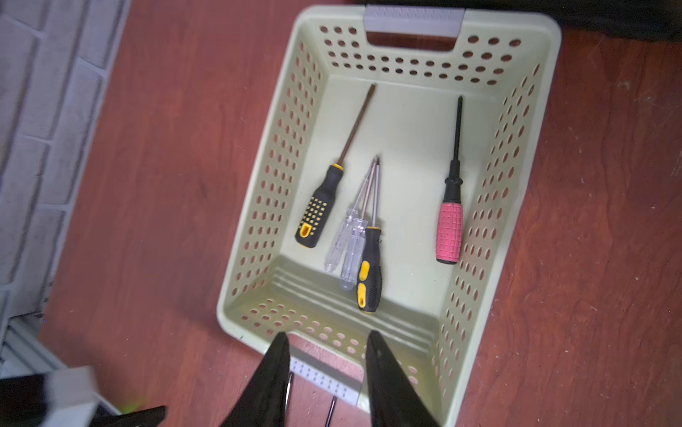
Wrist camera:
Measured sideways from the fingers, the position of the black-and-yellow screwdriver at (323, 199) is 0.5 inches to the left.
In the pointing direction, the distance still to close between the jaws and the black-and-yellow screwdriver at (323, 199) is 7.2 inches.
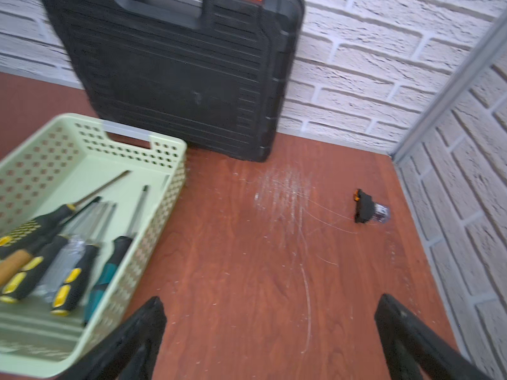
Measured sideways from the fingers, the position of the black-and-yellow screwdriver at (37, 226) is 13.4 inches to the left.
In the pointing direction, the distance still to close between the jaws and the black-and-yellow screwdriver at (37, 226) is 7.2 inches.
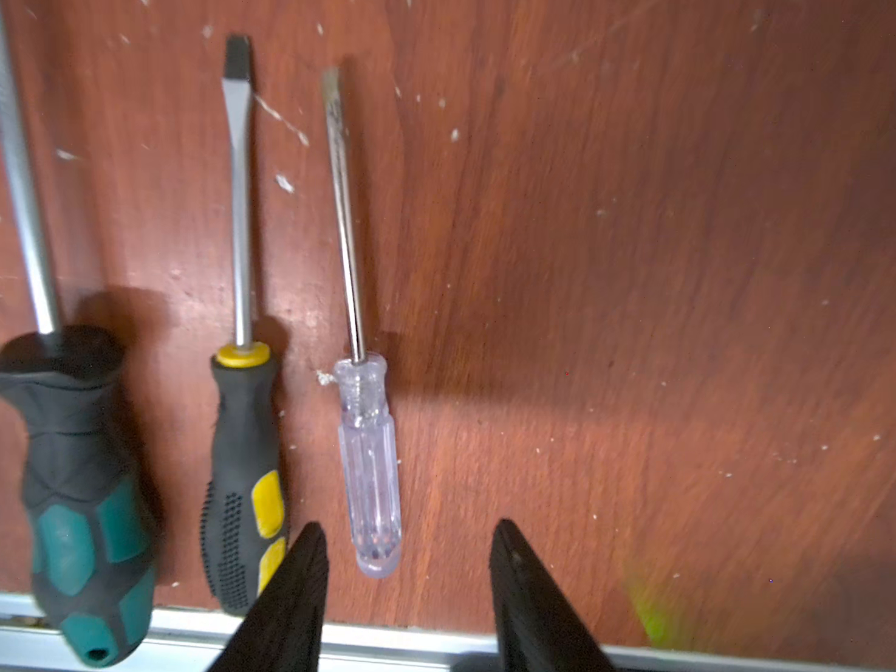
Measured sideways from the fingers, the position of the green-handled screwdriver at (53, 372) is 3.7 inches to the left.
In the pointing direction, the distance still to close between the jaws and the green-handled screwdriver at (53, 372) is 0.9 inches.
